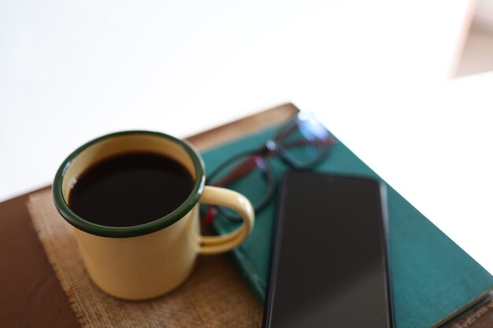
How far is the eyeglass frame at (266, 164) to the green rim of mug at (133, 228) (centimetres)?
15.9 cm.

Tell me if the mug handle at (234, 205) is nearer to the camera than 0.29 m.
No.

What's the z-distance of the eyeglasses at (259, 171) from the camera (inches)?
19.3 in.

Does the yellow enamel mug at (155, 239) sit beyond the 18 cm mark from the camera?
Yes.

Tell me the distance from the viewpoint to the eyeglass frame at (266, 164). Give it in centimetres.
49.4 cm.

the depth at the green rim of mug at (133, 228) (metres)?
0.358 m.

